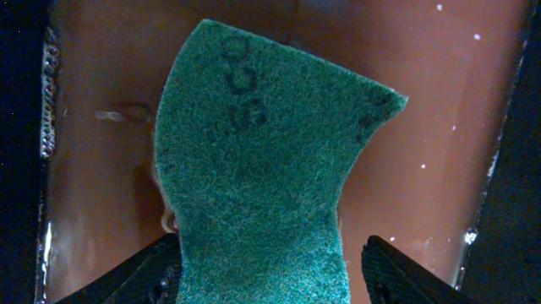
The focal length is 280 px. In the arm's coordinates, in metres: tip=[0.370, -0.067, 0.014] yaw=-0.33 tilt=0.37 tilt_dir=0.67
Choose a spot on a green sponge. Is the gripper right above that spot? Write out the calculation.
Green sponge: pixel (271, 116)
Where the gripper would land: (270, 249)
Gap right in the image ~ -0.001 m
Gap up in the image ~ 0.046 m
Image right, in the arm's axes = (cos(yaw), sin(yaw)) = (cos(-0.33), sin(-0.33)) = (0.946, -0.324)
Image up, in the arm's axes = (-sin(yaw), cos(yaw)) = (0.324, 0.946)
Move = gap right * image right + gap up * image up = -0.001 * (0.946, -0.324) + 0.046 * (0.324, 0.946) = (0.014, 0.044) m
Target = tip + move = (0.370, -0.067) + (0.014, 0.044) = (0.384, -0.023) m
Length of the move = sqrt(0.014**2 + 0.044**2) = 0.046 m
Lined up (within 0.02 m)? 0.046 >= 0.02, so no
